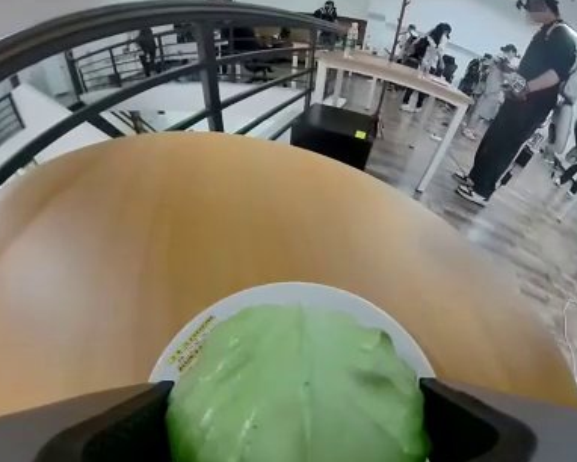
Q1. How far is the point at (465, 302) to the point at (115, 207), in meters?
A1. about 0.313 m

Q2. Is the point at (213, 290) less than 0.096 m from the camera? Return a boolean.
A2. false

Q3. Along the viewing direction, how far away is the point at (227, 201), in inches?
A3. about 7.8 in

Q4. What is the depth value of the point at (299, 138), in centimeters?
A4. about 110.2 cm

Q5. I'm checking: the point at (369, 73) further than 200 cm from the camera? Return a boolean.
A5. false

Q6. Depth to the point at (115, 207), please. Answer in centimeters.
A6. about 18.9 cm

